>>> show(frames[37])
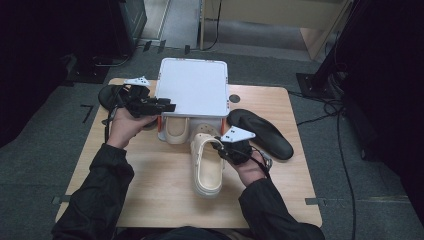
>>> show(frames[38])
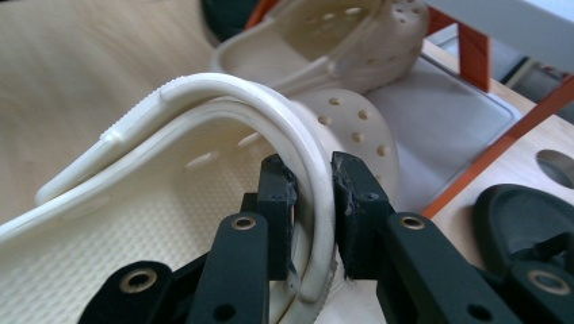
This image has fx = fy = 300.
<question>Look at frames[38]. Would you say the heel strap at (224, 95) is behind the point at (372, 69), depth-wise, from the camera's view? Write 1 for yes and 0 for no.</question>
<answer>0</answer>
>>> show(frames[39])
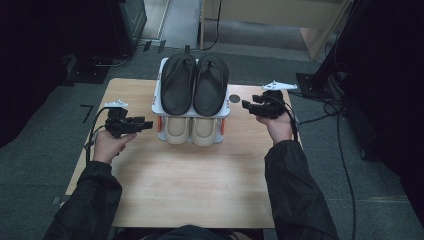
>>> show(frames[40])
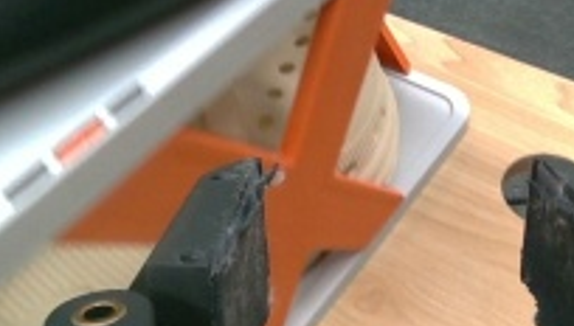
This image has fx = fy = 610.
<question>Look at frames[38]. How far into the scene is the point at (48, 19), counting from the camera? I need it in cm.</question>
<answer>34.0</answer>
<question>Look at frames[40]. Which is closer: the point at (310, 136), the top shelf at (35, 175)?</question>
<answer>top shelf at (35, 175)</answer>
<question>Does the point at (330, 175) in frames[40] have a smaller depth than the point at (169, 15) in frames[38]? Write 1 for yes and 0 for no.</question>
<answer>1</answer>
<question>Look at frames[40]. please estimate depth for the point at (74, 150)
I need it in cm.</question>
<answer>13.0</answer>
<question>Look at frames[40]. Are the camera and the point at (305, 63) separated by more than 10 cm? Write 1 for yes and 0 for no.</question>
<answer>1</answer>
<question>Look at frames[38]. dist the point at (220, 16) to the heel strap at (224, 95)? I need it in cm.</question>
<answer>28.3</answer>
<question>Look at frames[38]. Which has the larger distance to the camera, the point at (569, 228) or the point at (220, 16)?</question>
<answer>point at (220, 16)</answer>
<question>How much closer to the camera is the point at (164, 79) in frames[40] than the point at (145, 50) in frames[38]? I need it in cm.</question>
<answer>18.6</answer>
